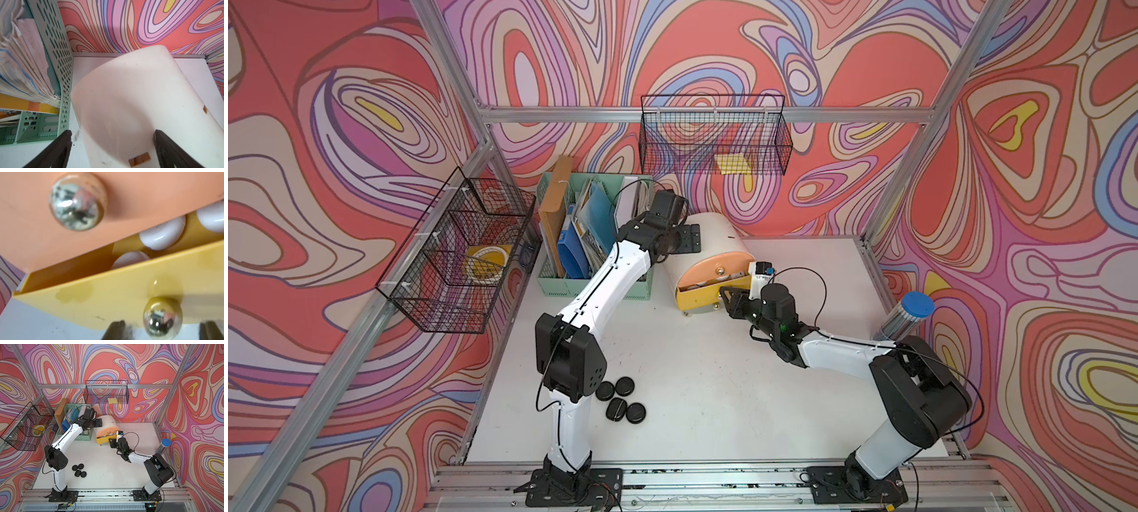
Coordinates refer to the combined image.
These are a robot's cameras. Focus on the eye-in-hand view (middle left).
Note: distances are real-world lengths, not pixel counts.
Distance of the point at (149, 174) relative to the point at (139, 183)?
0.5 cm
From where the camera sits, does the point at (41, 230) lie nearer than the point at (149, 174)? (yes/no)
no
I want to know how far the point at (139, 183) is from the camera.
7.2 cm
